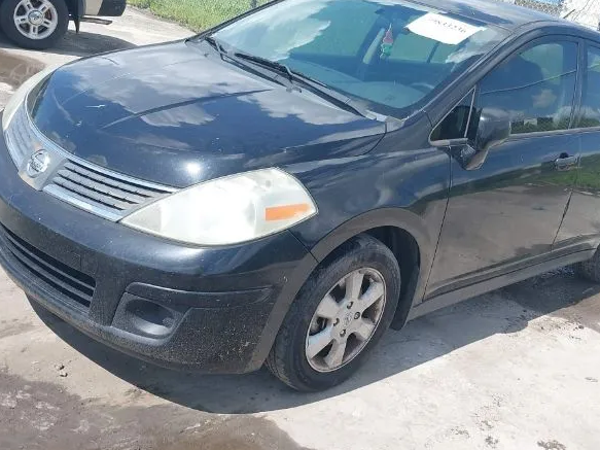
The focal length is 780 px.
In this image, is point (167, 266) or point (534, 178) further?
point (534, 178)

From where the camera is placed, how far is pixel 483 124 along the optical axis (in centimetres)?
343

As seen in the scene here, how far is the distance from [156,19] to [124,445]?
11177 mm

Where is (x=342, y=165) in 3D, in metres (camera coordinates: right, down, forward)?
(0.17, -0.24, 3.09)

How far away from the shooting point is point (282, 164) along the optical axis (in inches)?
117

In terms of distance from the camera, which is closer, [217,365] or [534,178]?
[217,365]

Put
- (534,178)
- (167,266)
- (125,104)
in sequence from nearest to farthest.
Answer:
(167,266)
(125,104)
(534,178)

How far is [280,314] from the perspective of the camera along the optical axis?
9.77 ft

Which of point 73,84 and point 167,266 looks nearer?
point 167,266

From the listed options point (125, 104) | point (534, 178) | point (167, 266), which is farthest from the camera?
point (534, 178)

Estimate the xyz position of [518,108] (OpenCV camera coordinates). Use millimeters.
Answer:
(1107, -590, 3886)

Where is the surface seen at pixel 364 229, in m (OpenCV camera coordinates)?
(0.26, 0.02, 3.14)

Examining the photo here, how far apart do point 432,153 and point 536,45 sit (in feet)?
3.57

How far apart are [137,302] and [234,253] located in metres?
0.39

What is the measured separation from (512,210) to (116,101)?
6.54 feet

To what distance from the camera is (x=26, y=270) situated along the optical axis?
313 cm

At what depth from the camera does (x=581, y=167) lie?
4.34 metres

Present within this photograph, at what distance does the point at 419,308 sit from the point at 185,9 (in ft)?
34.9

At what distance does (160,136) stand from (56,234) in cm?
52

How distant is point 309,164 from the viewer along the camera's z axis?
301 cm

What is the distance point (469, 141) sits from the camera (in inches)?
140

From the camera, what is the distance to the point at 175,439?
2998 millimetres

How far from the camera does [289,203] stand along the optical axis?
2.89 m
